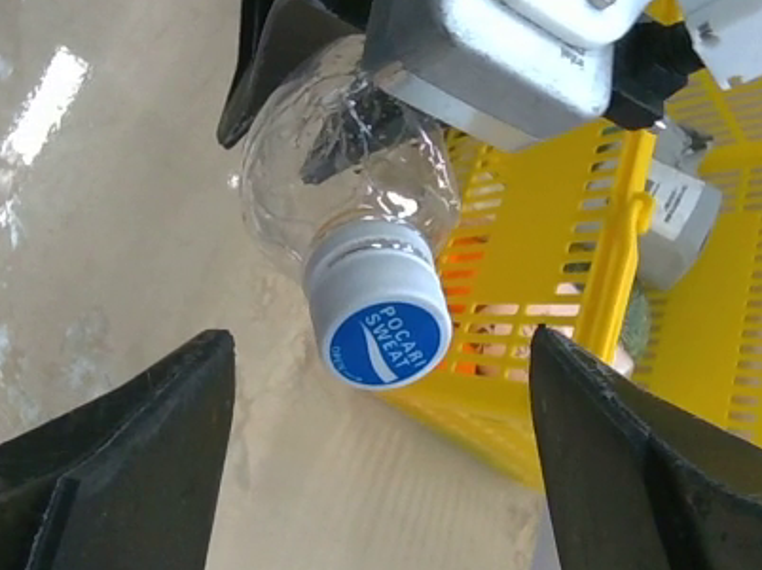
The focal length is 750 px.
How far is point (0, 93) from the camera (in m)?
0.430
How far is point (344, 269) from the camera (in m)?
0.165
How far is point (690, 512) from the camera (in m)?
0.072
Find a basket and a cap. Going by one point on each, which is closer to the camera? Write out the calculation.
Basket: pixel (533, 258), depth: about 50.8 cm
Cap: pixel (381, 320), depth: about 16.1 cm
Depths: 16.1 < 50.8
Closer: cap
